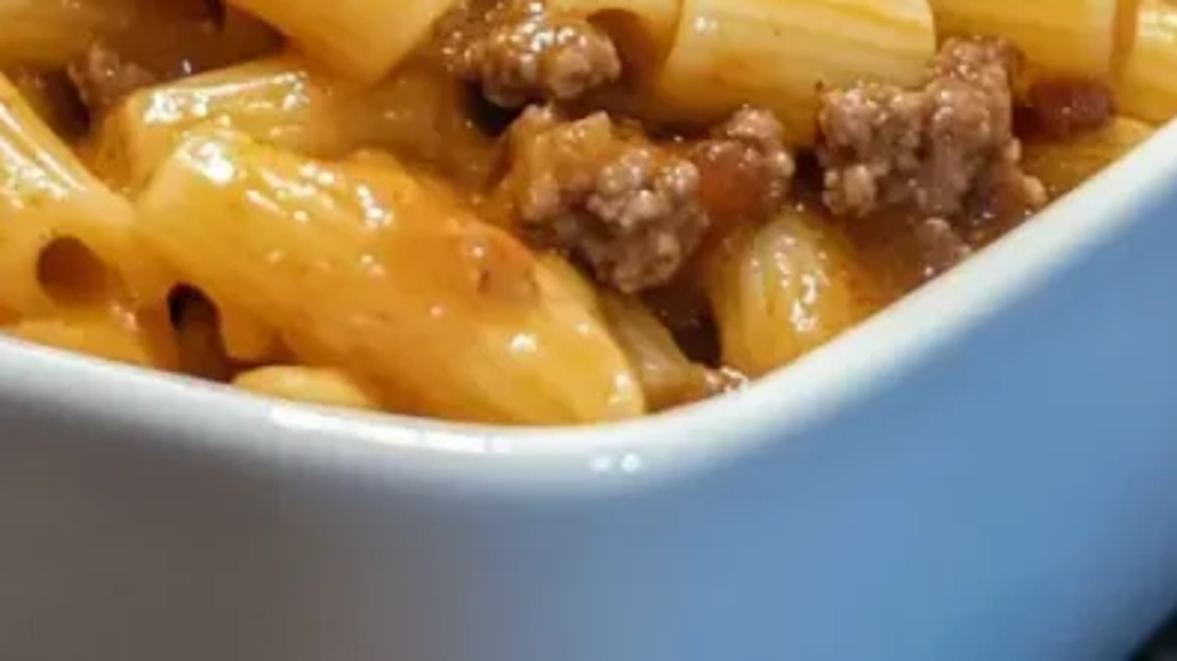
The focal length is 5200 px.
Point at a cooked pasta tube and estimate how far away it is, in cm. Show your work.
Pixel: (385, 281)
Edge pixels: (153, 177), (642, 403)
Span in the image = sqrt((642 - 153)^2 + (403 - 177)^2) = 539 px
Physical span ≈ 3.7 cm
Distance = focal length * physical span / span in the image = 5200 * 3.7 / 539 = 35.7 cm
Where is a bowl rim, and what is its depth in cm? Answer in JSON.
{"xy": [13, 358], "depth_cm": 33.0}
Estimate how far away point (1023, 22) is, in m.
0.395
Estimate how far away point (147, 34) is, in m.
0.393
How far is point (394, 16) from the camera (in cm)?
37.5
